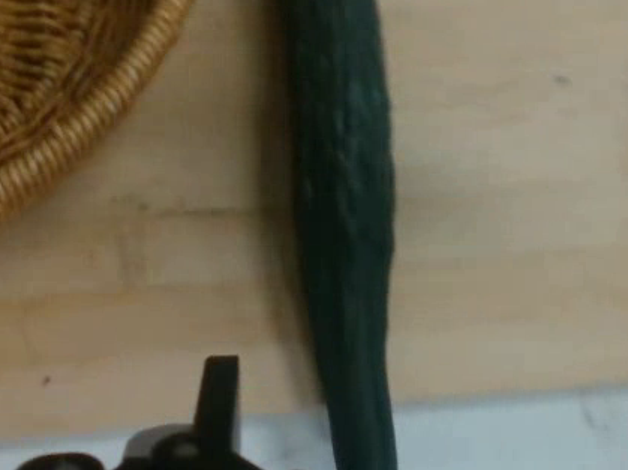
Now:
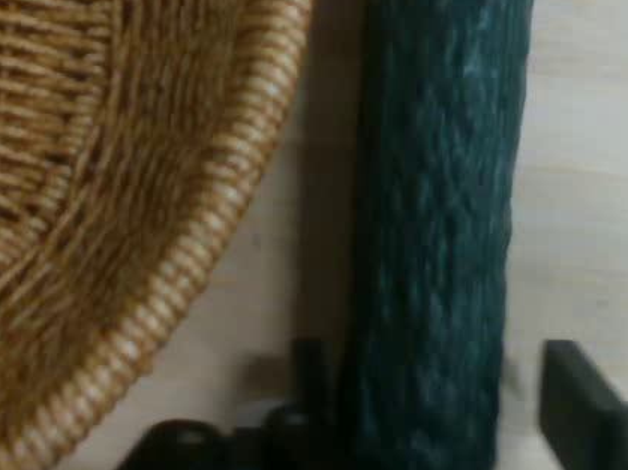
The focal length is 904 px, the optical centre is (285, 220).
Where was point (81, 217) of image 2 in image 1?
[106, 23]
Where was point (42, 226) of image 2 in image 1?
[82, 35]
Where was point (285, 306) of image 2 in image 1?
[248, 59]
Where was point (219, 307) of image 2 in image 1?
[206, 67]
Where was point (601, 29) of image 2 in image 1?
out of view
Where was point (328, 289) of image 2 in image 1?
[273, 44]
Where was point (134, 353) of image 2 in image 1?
[167, 19]
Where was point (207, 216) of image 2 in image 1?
out of view
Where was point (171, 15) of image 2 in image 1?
out of view
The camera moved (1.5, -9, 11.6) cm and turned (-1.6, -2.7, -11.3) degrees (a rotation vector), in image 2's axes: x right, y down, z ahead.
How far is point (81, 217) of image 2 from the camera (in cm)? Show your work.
In image 1: (106, 23)
Lens distortion: small
Corrected for the turn = (106, 23) rotated by (1.6, 2.7, 11.3) degrees = (193, -29)
Disparity in y = -29 − 217 = -246 px
Pixels from centre = -29 − 220 = -249 px
Depth = (focal length × move down − pixels from centre × move ahead) ÷ disparity = (904 × (-9) − (-249) × 11.6) ÷ (-246) = (-8136 − (-2888.4)) ÷ (-246) = -5247.6 ÷ (-246) = 21.3 cm
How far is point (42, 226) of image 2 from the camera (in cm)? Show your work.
In image 1: (82, 35)
Lens distortion: small
Corrected for the turn = (82, 35) rotated by (1.6, 2.7, 11.3) degrees = (167, -22)
Disparity in y = -22 − 226 = -248 px
Pixels from centre = -22 − 220 = -242 px
Depth = (focal length × move down − pixels from centre × move ahead) ÷ disparity = (904 × (-9) − (-242) × 11.6) ÷ (-248) = (-8136 − (-2807.2)) ÷ (-248) = -5328.8 ÷ (-248) = 21.5 cm
